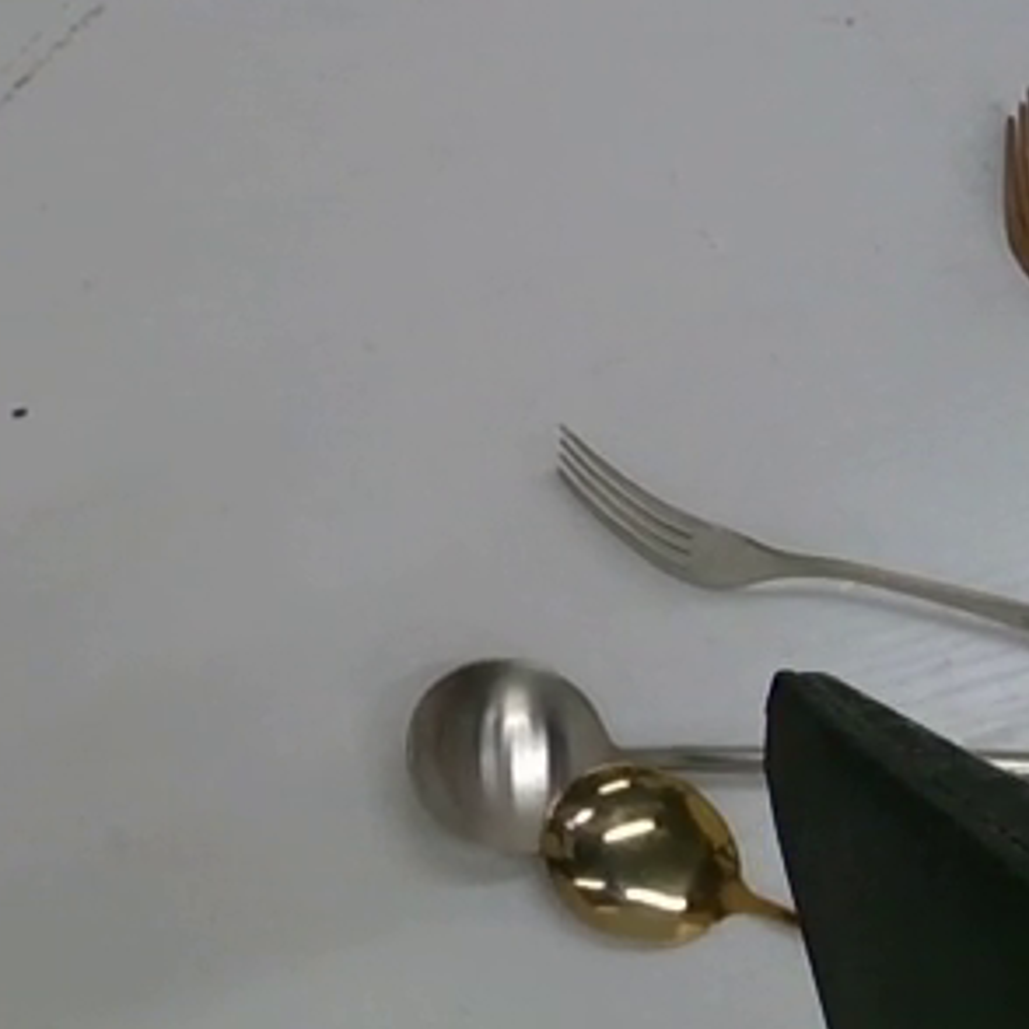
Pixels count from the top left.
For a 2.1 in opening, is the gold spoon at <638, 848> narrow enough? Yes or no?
yes

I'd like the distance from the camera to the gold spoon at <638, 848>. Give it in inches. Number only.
12.1

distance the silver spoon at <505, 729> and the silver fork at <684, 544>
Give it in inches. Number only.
2.8

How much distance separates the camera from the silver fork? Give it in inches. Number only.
13.9

